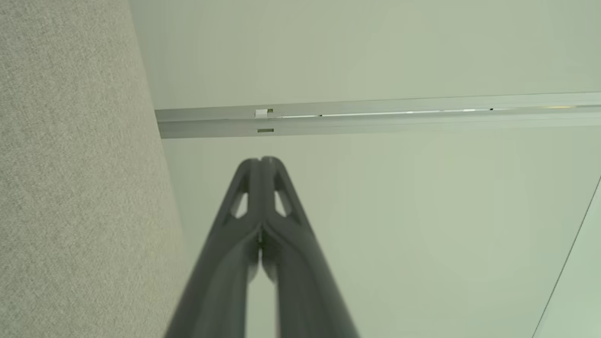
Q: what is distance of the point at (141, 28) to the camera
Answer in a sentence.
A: The point at (141, 28) is at a depth of 65.1 cm.
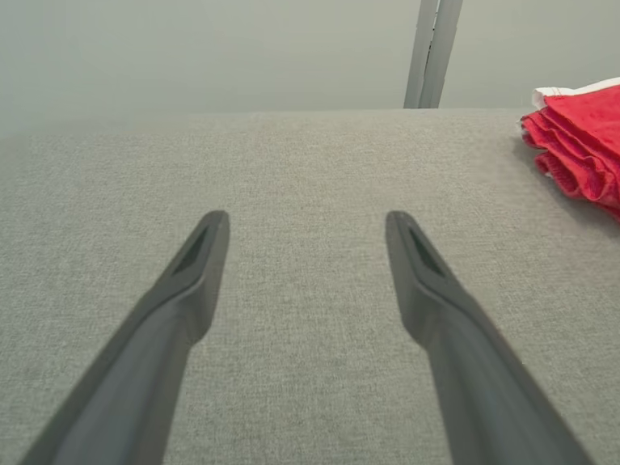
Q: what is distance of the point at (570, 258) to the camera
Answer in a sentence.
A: The point at (570, 258) is at a depth of 26.1 cm.
